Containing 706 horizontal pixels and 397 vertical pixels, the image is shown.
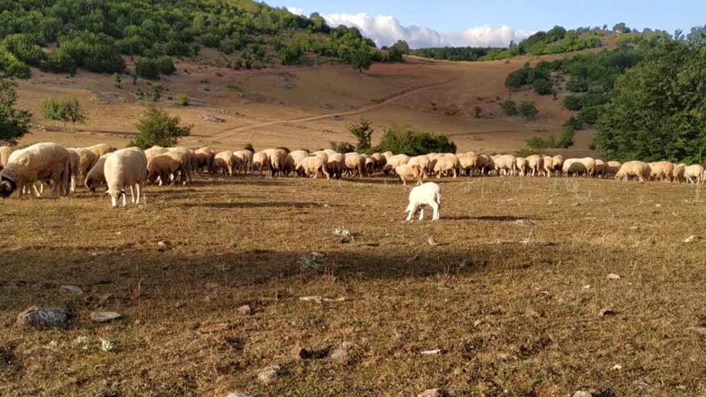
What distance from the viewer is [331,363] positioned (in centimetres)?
529

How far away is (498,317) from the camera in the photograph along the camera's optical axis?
670 centimetres

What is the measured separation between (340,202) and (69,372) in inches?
550

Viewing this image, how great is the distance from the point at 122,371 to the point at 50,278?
3.71 meters

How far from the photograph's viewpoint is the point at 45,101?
56.7m

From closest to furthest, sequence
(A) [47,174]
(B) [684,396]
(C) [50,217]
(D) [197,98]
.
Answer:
(B) [684,396] < (C) [50,217] < (A) [47,174] < (D) [197,98]

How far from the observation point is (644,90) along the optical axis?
43.4 m

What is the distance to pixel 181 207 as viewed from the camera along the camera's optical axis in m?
15.7

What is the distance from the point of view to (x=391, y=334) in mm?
6087

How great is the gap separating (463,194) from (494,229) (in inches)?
373

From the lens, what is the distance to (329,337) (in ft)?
19.6

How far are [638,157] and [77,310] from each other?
4400cm

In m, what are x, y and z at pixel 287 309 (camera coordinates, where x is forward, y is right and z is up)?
(6.97, -0.72, -1.22)

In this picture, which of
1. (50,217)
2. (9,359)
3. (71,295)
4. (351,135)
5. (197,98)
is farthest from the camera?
(197,98)

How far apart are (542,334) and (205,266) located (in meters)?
4.97

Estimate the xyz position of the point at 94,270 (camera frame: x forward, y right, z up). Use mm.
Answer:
(8736, -3560, -992)

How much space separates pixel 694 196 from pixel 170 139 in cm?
2750

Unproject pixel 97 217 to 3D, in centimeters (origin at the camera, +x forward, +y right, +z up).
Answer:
(1355, -547, -42)

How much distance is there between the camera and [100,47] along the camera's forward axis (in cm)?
7739

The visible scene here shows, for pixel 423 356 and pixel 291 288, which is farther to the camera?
pixel 291 288

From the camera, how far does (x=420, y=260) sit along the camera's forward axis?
975 centimetres

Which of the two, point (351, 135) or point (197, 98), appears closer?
point (351, 135)

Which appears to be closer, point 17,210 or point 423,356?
point 423,356
